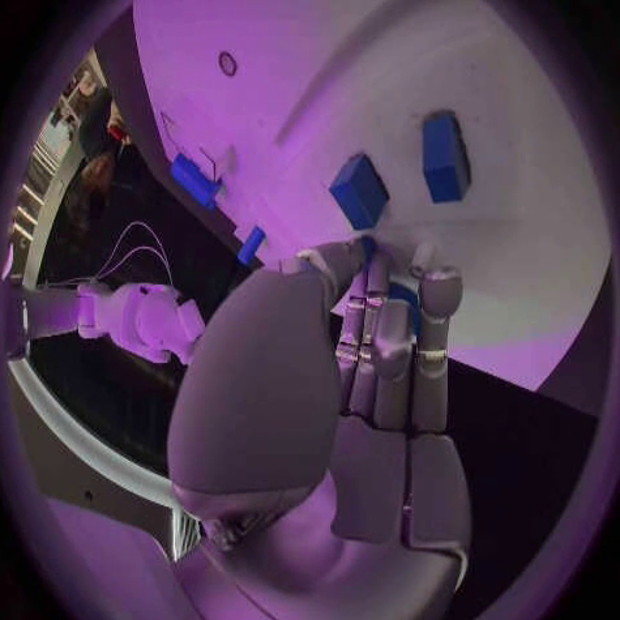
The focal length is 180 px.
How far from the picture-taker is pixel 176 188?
1.357 feet

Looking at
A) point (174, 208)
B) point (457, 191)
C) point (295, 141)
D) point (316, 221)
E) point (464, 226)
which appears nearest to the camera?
point (457, 191)

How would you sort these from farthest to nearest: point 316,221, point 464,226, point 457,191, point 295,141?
point 316,221 → point 295,141 → point 464,226 → point 457,191

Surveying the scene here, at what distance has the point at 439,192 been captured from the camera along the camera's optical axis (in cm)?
3.8

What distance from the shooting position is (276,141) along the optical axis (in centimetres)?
8.3

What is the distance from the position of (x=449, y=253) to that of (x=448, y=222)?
0.02 meters

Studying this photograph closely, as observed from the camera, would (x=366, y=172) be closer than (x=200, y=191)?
Yes

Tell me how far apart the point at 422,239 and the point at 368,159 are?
4.3cm

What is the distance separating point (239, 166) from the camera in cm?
12.5

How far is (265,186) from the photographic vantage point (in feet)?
0.42

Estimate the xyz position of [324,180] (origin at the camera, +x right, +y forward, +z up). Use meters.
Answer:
(0.008, 0.089, 0.058)

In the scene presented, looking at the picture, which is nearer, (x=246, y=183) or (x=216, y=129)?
(x=216, y=129)

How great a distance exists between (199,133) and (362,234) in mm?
144

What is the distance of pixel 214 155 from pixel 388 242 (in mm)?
141

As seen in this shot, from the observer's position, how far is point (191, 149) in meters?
0.12

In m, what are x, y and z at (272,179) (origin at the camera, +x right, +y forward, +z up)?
(-0.028, 0.117, 0.078)

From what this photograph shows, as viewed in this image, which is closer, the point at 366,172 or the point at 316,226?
the point at 366,172

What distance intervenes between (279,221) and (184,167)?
4.98 inches

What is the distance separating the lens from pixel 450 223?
0.06m

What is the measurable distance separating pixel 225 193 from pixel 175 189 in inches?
16.89

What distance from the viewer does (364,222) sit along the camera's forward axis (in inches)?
2.71

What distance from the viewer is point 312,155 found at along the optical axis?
79mm

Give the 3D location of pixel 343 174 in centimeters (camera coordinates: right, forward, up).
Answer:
(1.4, 6.4, 4.5)
